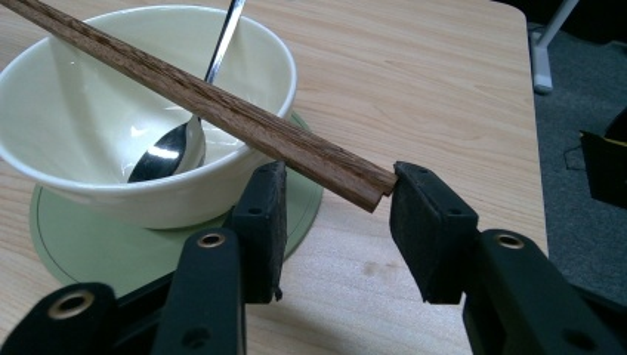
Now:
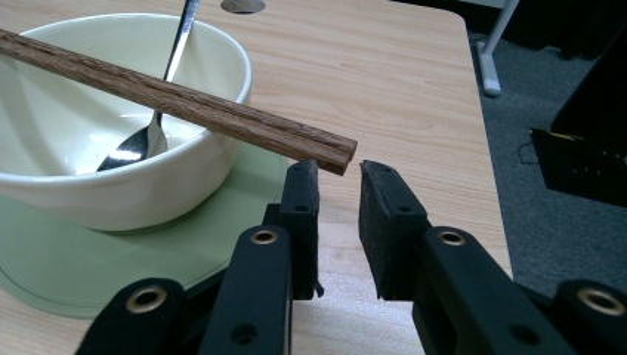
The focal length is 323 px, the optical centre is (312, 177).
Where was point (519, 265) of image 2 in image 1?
hidden
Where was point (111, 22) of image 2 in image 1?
[159, 14]
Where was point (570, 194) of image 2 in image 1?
[618, 207]
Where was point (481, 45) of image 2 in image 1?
[536, 36]
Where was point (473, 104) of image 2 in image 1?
[527, 114]
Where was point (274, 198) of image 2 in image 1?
[307, 204]
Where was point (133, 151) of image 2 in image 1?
[171, 149]
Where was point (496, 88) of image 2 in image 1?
[547, 84]
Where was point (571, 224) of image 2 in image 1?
[615, 239]
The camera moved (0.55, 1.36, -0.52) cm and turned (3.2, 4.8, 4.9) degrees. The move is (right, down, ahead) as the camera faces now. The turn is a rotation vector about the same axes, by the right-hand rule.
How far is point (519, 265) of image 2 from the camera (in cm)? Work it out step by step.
Match in image 1: hidden, so can't triangulate
Depth by eye ≈ 91.2 cm
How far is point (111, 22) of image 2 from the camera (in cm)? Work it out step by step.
Match in image 1: (159, 14)
Lens distortion: small
Corrected for the turn = (159, 14) rotated by (-3.2, -4.8, -4.9) degrees = (116, 44)
Disparity in y = 44 − 22 = 22 px
Pixels from centre = 44 − 177 = -133 px
Depth = (focal length × move down − pixels from centre × move ahead) / disparity = (323 × 1.36 − (-133) × (-0.52)) / 22 = (439.28 − 69.16) / 22 = 370.12 / 22 = 16.8 cm
